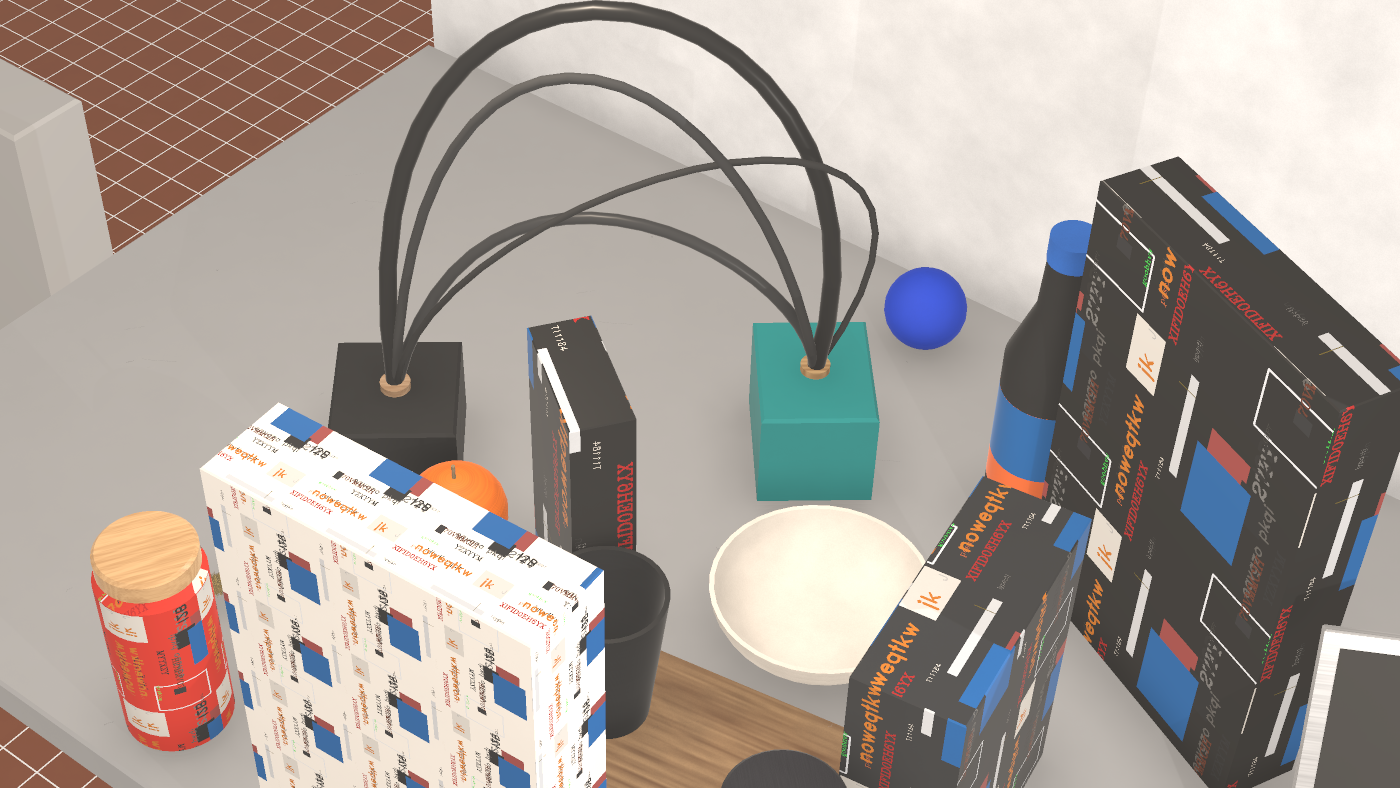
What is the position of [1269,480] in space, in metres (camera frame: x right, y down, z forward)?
(0.286, 0.043, 1.098)

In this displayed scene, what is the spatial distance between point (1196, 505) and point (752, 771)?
0.286m

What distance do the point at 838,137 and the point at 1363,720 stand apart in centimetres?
62.8

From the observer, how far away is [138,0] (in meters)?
3.138

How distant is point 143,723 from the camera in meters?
1.227

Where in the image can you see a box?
[580, 439]

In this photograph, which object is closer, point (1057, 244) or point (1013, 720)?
point (1013, 720)

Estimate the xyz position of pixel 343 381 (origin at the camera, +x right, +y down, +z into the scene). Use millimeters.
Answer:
(-226, -8, 1387)

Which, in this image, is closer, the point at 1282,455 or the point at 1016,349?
the point at 1282,455

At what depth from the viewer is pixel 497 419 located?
1453 millimetres

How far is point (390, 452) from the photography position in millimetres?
1362

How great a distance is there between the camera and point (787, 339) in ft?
4.619

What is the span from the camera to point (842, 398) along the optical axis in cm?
136.9

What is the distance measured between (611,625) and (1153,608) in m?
0.311

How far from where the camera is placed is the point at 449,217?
5.276 ft

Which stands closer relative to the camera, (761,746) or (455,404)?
(761,746)

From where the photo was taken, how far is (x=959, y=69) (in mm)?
1468

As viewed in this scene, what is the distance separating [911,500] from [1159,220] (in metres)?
0.333
